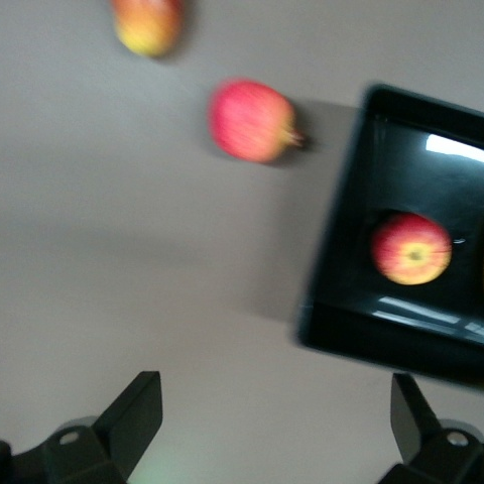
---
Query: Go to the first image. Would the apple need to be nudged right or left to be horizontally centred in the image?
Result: left
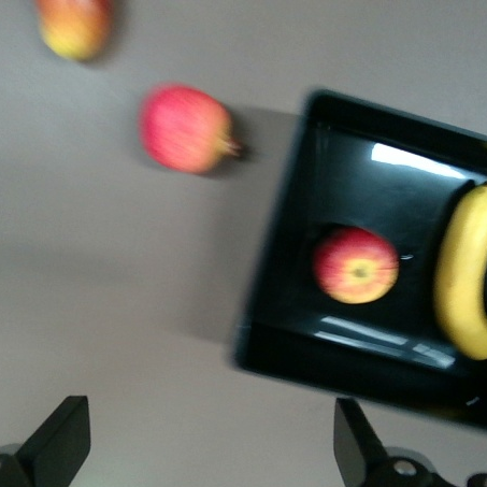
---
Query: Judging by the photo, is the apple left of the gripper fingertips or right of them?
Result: right
